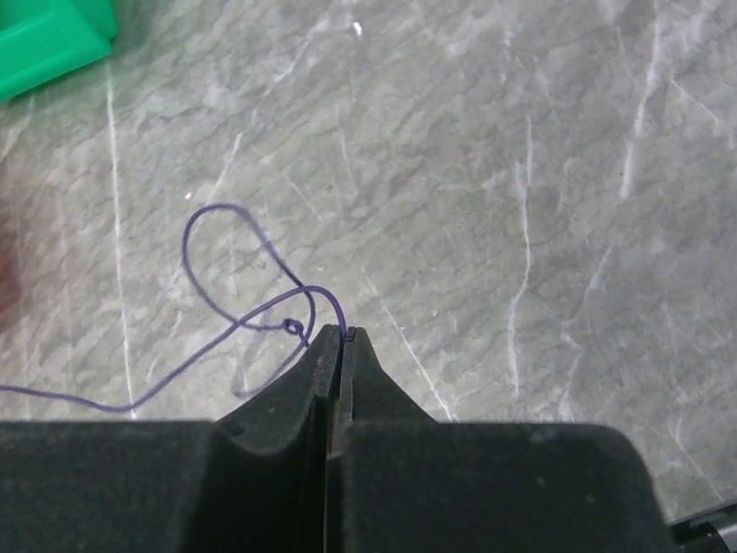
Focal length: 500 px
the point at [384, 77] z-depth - 0.26 meters
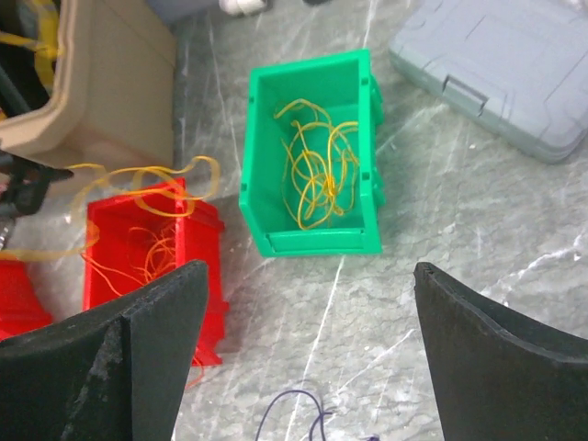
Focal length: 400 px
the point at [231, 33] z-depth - 0.53 meters
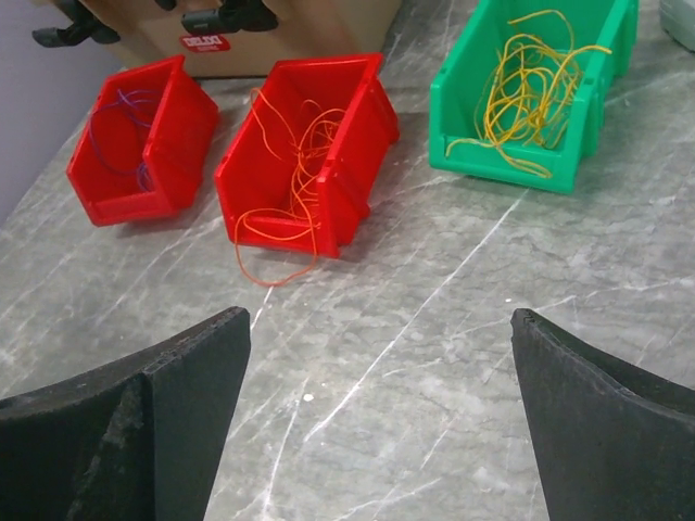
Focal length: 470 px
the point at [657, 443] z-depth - 0.06 meters
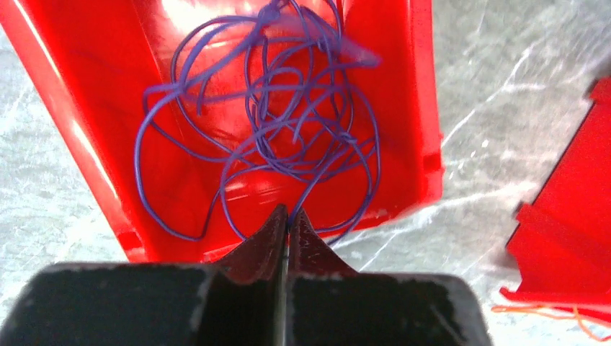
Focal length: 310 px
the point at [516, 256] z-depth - 0.22 meters
